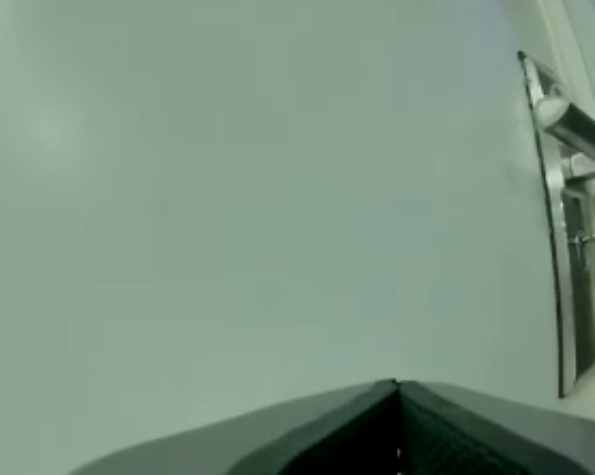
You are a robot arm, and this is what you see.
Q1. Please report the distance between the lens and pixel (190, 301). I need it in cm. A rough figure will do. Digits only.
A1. 14

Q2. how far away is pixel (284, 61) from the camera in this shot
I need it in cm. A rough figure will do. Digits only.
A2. 17

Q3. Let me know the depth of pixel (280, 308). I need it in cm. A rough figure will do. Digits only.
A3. 15

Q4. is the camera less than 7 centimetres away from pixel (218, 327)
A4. nope

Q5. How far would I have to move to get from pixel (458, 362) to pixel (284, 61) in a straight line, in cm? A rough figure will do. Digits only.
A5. 20

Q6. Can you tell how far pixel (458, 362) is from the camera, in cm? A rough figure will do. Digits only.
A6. 17

